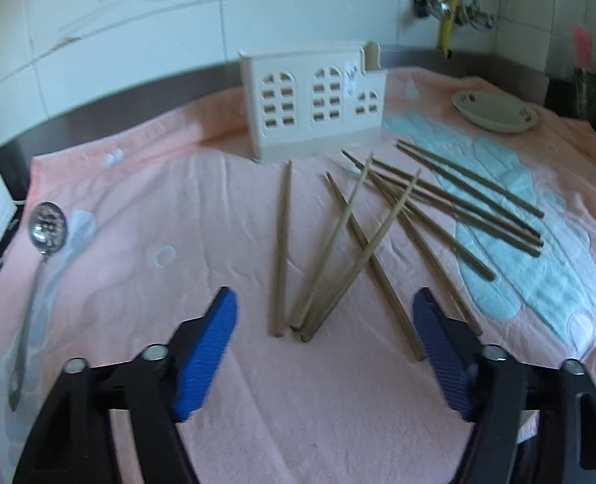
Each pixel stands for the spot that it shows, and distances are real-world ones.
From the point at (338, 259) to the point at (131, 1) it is 46.3 centimeters.
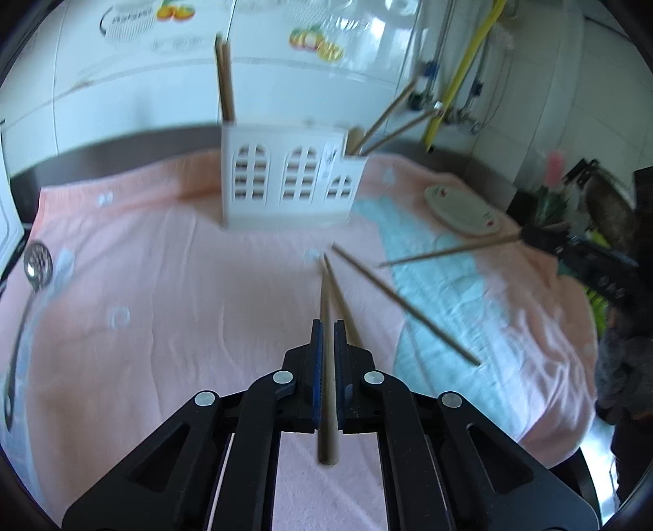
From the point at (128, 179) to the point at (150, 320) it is 26.5 centimeters.
